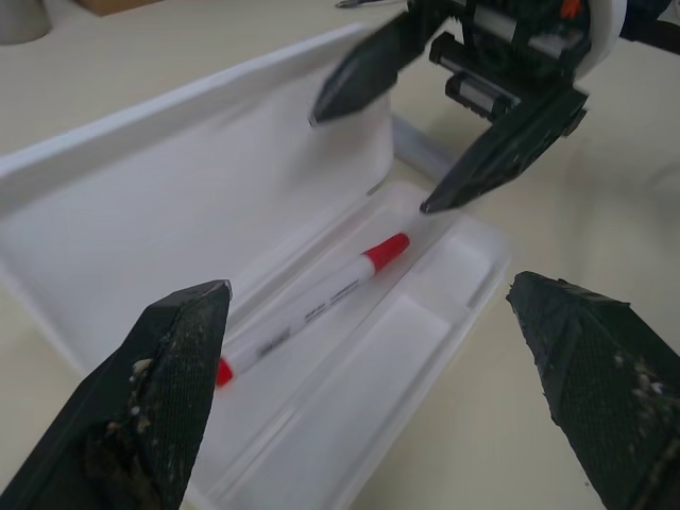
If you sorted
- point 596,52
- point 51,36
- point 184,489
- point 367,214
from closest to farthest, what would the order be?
point 184,489 → point 596,52 → point 367,214 → point 51,36

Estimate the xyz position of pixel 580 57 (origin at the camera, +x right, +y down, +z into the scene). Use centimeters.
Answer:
(9.4, -7.8, 16.1)

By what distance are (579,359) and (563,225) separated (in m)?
0.23

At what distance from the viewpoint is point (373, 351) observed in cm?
20.3

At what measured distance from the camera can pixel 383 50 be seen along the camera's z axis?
0.17m

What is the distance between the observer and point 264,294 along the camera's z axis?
21.3cm

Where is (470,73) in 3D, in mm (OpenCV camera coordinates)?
(60, -84, 190)

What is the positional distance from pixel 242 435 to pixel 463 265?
0.498ft

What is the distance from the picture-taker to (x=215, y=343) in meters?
0.09

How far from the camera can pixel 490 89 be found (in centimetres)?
18.6

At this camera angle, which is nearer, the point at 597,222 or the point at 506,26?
the point at 506,26

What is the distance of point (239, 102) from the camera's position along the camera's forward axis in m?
0.17

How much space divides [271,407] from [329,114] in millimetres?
127

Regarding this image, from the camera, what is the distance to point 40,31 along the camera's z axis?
1.281 feet

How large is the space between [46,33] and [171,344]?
0.47 metres

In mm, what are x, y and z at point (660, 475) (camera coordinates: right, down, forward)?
(45, 31, 58)

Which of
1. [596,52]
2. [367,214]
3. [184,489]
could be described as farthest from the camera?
[367,214]

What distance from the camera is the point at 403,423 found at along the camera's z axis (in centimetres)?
18.0

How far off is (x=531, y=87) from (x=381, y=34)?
6.6cm

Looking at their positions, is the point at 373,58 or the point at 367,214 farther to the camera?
the point at 367,214

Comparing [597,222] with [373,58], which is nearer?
[373,58]

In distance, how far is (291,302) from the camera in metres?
0.21

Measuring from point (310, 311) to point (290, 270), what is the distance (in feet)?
0.09
